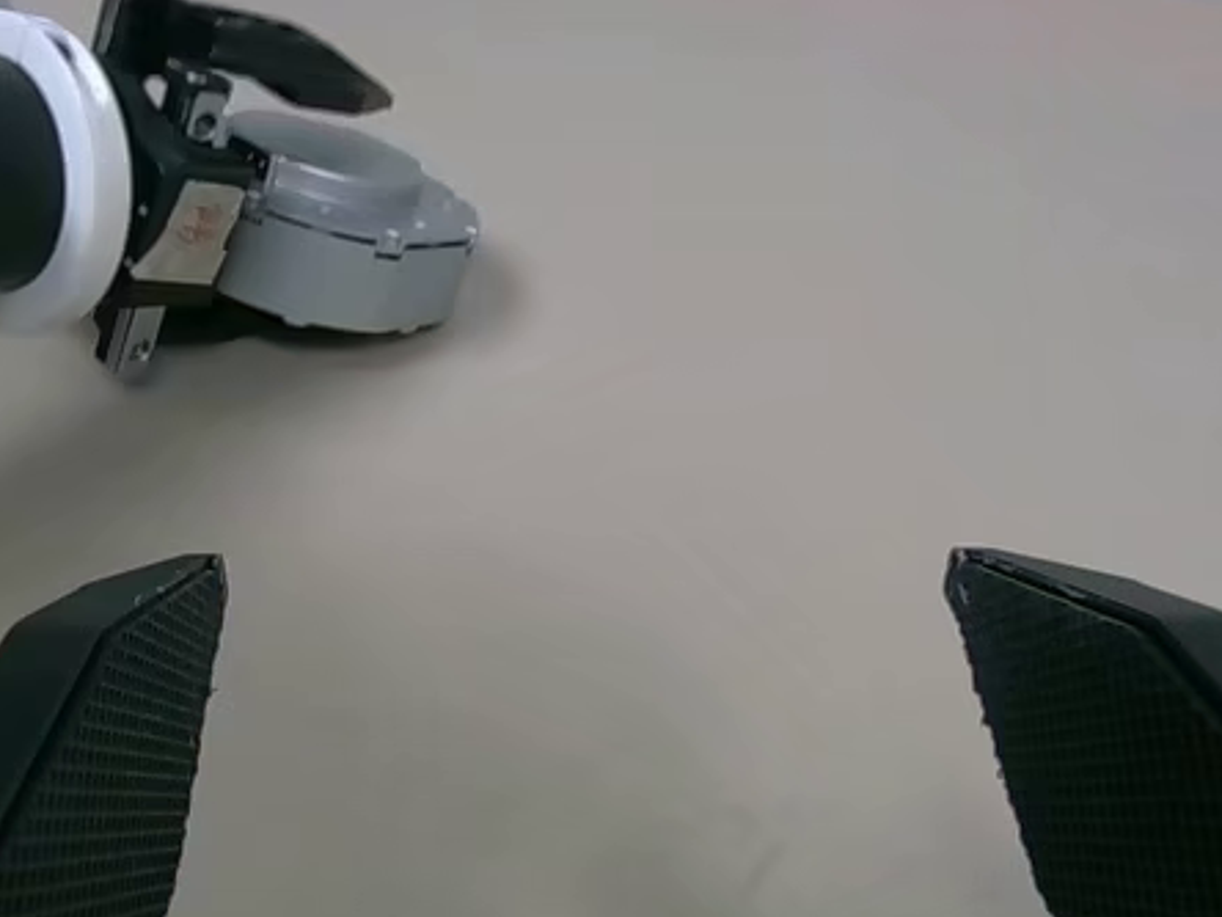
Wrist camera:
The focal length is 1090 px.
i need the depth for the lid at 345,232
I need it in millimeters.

Around 260 millimeters.

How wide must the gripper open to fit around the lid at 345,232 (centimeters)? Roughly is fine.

Around 6 centimeters.

